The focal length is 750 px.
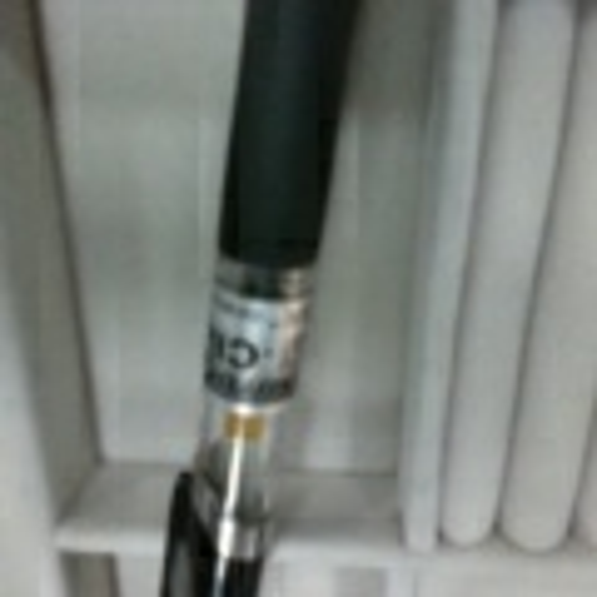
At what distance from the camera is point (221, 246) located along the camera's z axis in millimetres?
83

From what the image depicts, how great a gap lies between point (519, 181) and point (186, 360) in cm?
5.9

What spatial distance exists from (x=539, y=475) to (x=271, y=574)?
0.178 ft

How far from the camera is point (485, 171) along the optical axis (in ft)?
0.294

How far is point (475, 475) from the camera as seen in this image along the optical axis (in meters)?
0.107

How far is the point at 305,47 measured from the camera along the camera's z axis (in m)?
0.077

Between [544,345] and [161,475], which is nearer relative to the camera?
[544,345]

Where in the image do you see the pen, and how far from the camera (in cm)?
(266, 251), 8.1 cm

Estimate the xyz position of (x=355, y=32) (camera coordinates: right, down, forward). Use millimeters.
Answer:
(4, -36, 95)

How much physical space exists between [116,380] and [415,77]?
0.218ft

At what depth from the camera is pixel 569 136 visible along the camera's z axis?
88 mm

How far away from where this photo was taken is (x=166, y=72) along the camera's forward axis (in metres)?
0.102

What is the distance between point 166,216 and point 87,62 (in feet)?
0.074

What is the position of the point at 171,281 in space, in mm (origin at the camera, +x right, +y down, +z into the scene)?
(-23, -6, 115)

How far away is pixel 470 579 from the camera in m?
0.132

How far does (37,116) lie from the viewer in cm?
10.1

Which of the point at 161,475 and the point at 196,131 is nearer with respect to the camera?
the point at 196,131

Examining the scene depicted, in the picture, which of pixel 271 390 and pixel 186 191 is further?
pixel 186 191
